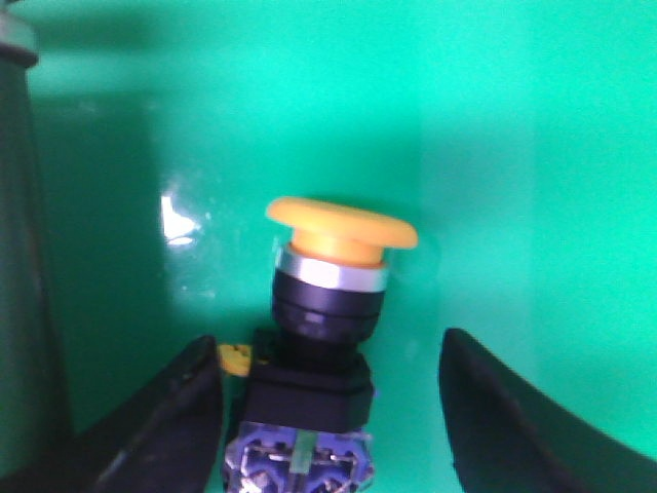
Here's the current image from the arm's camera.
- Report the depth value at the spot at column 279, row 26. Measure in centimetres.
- The spot at column 279, row 26 is at a depth of 13.2 cm.
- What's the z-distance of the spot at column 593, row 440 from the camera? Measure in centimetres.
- The spot at column 593, row 440 has a depth from the camera of 7.2 cm.
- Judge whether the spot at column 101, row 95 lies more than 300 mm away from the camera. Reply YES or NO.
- NO
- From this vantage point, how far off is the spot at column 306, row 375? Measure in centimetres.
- The camera is separated from the spot at column 306, row 375 by 11.8 cm.
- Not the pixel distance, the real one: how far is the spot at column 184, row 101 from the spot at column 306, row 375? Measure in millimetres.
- The Euclidean distance from the spot at column 184, row 101 to the spot at column 306, row 375 measures 75 mm.
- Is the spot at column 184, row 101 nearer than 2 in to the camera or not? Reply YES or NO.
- NO
